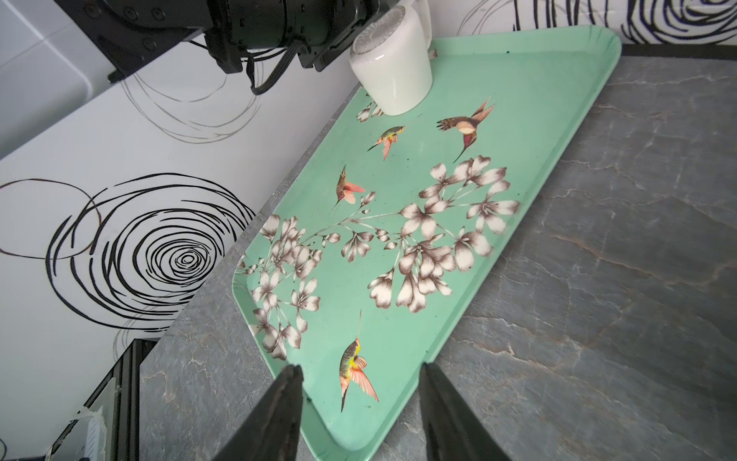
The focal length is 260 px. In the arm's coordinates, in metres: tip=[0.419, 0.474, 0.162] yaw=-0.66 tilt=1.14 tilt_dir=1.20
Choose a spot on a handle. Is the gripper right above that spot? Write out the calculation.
Handle: pixel (423, 21)
Spot straight below the gripper: (455, 393)
Error right in the image ≈ 0.057 m, after correcting for the viewing angle (in raw pixels, the point is left of the landing spot)
Error up in the image ≈ 0.349 m
Image right, in the arm's axes = (cos(yaw), sin(yaw)) = (cos(-0.66), sin(-0.66)) = (0.790, -0.613)
Image up, in the arm's axes = (-sin(yaw), cos(yaw)) = (0.613, 0.790)
Move = error right × image right + error up × image up = 0.057 × (0.790, -0.613) + 0.349 × (0.613, 0.790) = (0.259, 0.241) m
Goal = tip + move = (0.419, 0.474) + (0.259, 0.241) = (0.678, 0.715) m
Distance to move = √(0.259² + 0.241²) = 0.354 m
Lined up (within 0.02 m)? 0.354 ≥ 0.02, so no
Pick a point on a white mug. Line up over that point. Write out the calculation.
White mug: pixel (390, 61)
Spot straight below the gripper: (455, 393)
Error right in the image ≈ 0.012 m, after correcting for the viewing angle (in raw pixels, the point is left of the landing spot)
Error up in the image ≈ 0.303 m
Image right, in the arm's axes = (cos(yaw), sin(yaw)) = (cos(-0.66), sin(-0.66)) = (0.790, -0.613)
Image up, in the arm's axes = (-sin(yaw), cos(yaw)) = (0.613, 0.790)
Move = error right × image right + error up × image up = 0.012 × (0.790, -0.613) + 0.303 × (0.613, 0.790) = (0.195, 0.232) m
Goal = tip + move = (0.419, 0.474) + (0.195, 0.232) = (0.614, 0.706) m
Distance to move = √(0.195² + 0.232²) = 0.303 m
Lined up before the move (within 0.02 m)? 0.303 ≥ 0.02, so no
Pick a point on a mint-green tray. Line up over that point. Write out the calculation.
Mint-green tray: pixel (541, 72)
Spot straight below the gripper: (455, 393)
Error right in the image ≈ 0.148 m
Error up in the image ≈ 0.266 m
Image right, in the arm's axes = (cos(yaw), sin(yaw)) = (cos(-0.66), sin(-0.66)) = (0.790, -0.613)
Image up, in the arm's axes = (-sin(yaw), cos(yaw)) = (0.613, 0.790)
Move = error right × image right + error up × image up = 0.148 × (0.790, -0.613) + 0.266 × (0.613, 0.790) = (0.280, 0.119) m
Goal = tip + move = (0.419, 0.474) + (0.280, 0.119) = (0.699, 0.593) m
Distance to move = √(0.280² + 0.119²) = 0.304 m
Lined up before the move (within 0.02 m)? 0.304 ≥ 0.02, so no
